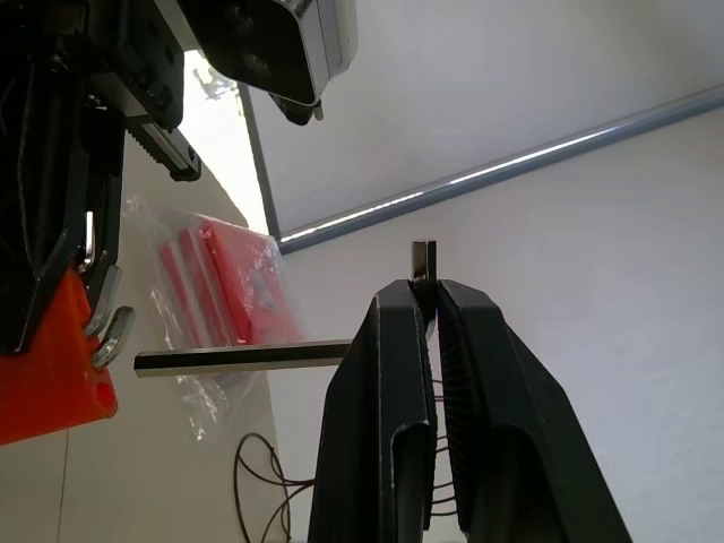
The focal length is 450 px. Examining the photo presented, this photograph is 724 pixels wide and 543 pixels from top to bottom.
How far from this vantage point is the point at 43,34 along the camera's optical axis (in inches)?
3.58

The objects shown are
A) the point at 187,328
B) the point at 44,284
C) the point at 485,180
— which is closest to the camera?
the point at 44,284

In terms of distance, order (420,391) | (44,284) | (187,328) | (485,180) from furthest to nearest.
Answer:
(485,180) > (187,328) > (44,284) > (420,391)

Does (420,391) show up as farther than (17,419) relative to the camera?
No

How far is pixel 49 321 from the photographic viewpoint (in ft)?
0.306

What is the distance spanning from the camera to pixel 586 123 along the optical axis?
92.6cm

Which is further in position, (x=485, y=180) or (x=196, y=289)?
(x=485, y=180)

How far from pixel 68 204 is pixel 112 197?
29 millimetres

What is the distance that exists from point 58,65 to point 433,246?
9.1 centimetres

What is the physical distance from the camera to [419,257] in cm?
10.4

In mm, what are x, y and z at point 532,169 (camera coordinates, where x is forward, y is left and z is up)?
(921, -362, 208)

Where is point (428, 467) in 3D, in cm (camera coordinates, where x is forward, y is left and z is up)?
(6.1, -1.0, -2.7)

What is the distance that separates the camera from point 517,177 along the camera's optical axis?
0.922m

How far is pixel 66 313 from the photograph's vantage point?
95 millimetres

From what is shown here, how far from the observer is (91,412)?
98mm

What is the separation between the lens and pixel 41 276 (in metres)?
0.087

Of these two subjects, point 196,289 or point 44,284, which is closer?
point 44,284

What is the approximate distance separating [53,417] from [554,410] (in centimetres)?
9.9

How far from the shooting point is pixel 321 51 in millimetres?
116

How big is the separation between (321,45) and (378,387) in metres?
0.091

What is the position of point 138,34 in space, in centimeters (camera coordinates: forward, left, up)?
(10.0, 4.9, 5.3)

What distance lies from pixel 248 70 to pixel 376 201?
2.800ft

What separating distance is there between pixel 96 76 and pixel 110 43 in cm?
1.2
